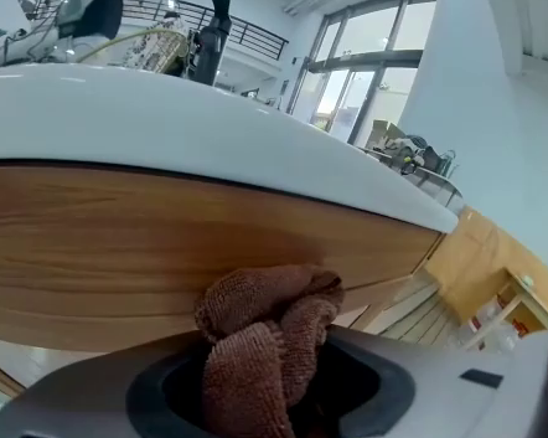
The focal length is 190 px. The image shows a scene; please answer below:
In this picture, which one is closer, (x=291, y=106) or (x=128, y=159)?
(x=128, y=159)

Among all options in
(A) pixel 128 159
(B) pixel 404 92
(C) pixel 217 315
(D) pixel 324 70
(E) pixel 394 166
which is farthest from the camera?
(D) pixel 324 70

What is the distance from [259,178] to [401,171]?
1935mm

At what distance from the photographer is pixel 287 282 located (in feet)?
0.27

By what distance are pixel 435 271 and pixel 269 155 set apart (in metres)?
2.32

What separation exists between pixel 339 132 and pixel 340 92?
922 millimetres

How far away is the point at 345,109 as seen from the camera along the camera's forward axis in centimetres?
334.0

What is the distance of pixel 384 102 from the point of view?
2.67 metres

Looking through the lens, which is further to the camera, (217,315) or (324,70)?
(324,70)

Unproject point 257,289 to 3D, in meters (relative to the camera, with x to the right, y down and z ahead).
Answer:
(-0.007, 0.029, 0.075)

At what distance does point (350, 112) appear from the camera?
3.23 meters

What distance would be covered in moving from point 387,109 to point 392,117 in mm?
188

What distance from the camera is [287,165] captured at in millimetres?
70

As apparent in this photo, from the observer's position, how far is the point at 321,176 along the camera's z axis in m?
0.08

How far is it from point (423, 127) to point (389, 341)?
276.8cm

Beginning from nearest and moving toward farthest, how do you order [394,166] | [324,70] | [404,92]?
[394,166], [404,92], [324,70]

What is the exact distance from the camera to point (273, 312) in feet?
0.26

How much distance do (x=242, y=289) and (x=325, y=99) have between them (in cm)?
466.8

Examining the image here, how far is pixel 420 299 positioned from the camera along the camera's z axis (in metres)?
1.16

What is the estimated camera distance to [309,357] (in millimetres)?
61

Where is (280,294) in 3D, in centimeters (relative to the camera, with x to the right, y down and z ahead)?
(0.3, 3.3, 7.9)

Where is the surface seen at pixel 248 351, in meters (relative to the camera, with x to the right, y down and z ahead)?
(-0.009, 0.047, 0.057)

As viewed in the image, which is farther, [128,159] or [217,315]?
[217,315]
